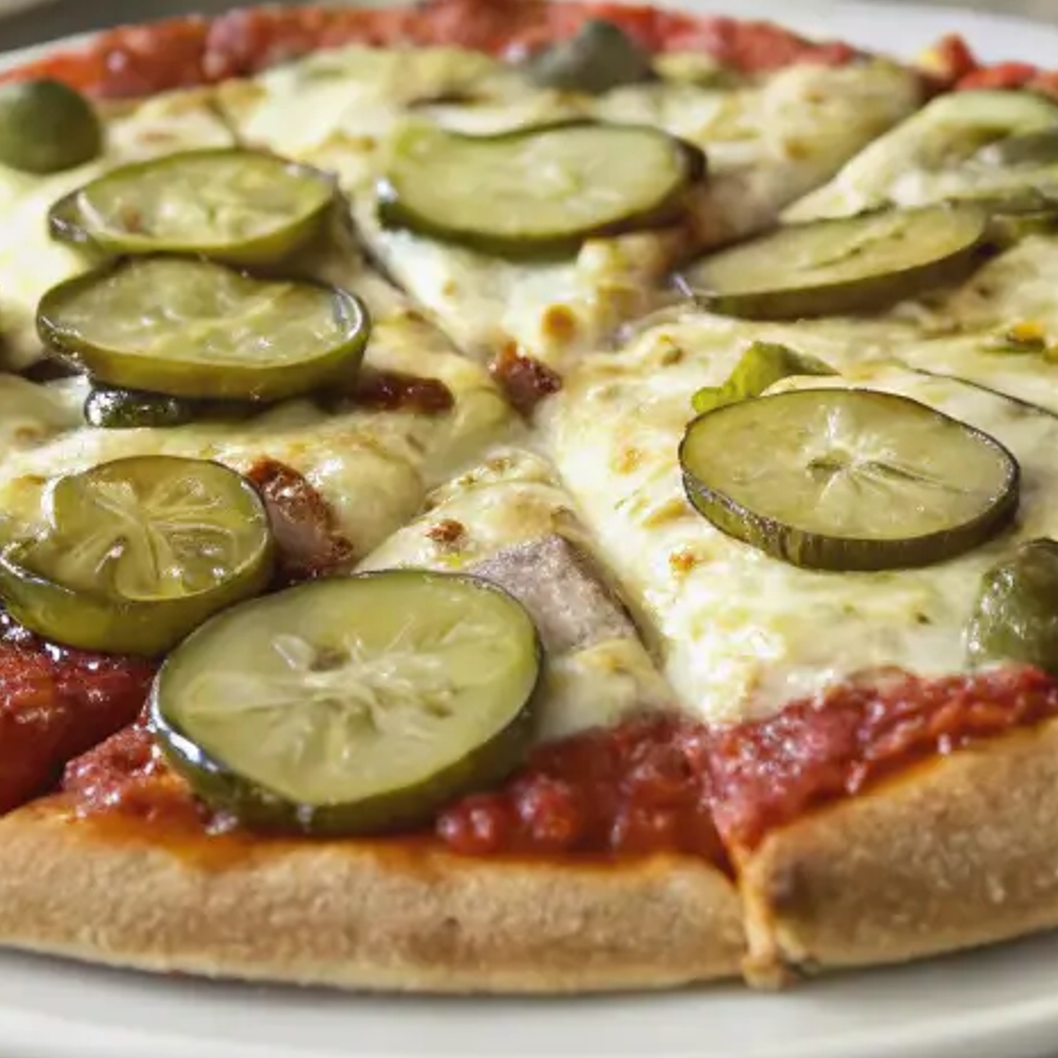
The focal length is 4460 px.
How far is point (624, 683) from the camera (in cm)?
52.4
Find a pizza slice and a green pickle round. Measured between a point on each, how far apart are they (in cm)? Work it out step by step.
Pizza slice: pixel (378, 731), depth ≈ 50.5 cm
Green pickle round: pixel (351, 701), depth ≈ 51.0 cm
Gap in the image plane ≈ 0.4 cm
Depth gap = 51.0 - 50.5 = 0.5 cm
Distance = sqrt(gap in the image plane^2 + depth gap^2) = sqrt(0.4^2 + 0.5^2) = 0.6 cm
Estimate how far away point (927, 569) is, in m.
0.538
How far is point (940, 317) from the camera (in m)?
0.610
